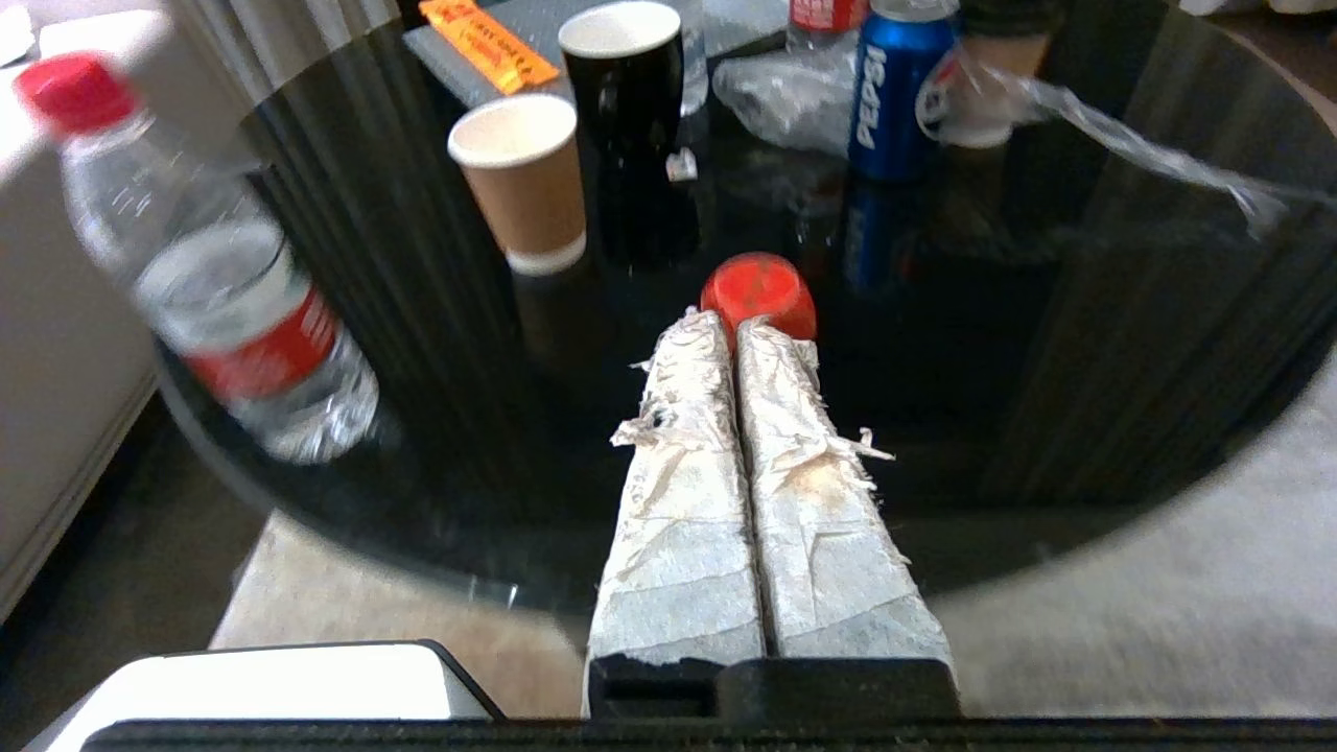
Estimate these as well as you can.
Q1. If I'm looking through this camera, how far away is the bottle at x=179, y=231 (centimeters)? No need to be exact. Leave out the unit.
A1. 28

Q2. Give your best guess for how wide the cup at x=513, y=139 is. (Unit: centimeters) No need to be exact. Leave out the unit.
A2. 7

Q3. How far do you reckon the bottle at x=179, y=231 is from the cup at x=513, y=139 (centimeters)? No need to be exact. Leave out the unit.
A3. 20

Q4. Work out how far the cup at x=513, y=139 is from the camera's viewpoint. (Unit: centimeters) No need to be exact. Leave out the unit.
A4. 42

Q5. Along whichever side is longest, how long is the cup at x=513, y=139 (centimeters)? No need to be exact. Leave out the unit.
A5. 12

